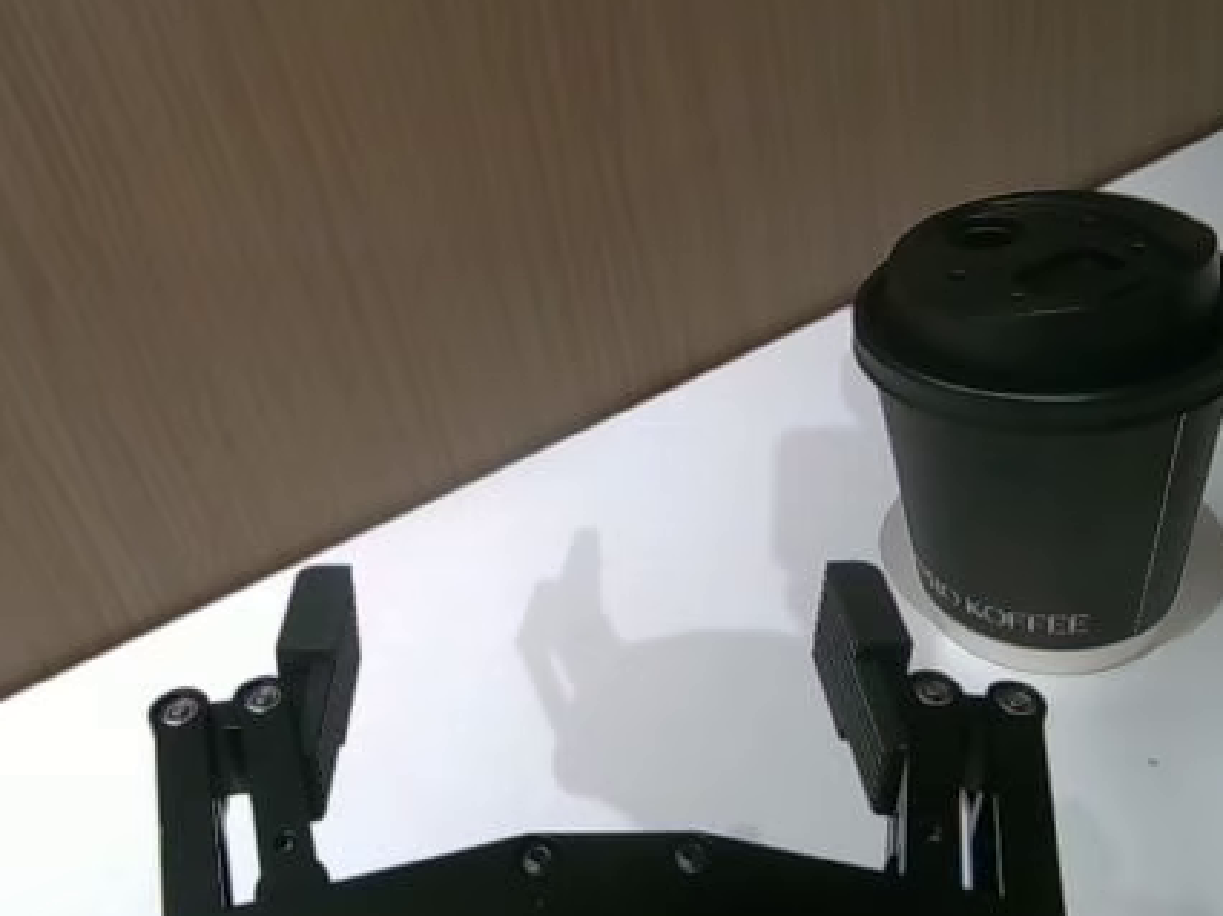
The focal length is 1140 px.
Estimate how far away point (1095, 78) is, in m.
0.508
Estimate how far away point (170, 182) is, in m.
0.337
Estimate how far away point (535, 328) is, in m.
0.420
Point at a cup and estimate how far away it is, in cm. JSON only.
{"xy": [1055, 426], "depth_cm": 22.1}
